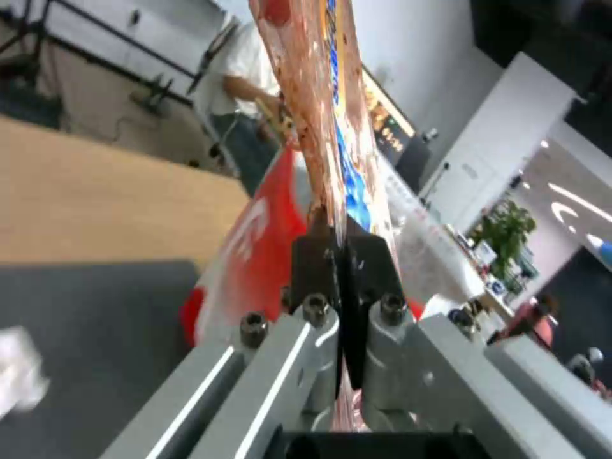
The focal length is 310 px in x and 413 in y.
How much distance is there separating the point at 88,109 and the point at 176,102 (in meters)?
1.091

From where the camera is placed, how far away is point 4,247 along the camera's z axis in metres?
0.372

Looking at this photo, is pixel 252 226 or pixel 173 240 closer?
pixel 252 226

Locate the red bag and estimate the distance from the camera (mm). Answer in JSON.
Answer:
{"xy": [255, 255], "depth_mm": 289}

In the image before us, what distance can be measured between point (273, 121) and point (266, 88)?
0.533 meters

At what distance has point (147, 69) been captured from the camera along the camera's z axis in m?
2.876

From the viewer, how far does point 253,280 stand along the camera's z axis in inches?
11.34

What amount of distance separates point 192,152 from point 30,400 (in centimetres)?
266.2

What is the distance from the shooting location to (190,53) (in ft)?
10.216

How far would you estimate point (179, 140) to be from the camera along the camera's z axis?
2735mm

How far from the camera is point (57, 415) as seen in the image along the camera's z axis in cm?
29.9

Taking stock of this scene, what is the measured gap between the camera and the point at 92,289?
403 millimetres

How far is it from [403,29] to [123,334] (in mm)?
4800

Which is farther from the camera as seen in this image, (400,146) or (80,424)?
(400,146)

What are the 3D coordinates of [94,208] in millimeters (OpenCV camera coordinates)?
(-346, -27, 501)

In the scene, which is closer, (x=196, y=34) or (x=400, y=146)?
(x=400, y=146)

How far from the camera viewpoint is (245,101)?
1.895 m

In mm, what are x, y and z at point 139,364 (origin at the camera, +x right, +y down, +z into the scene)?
(-204, 124, 379)
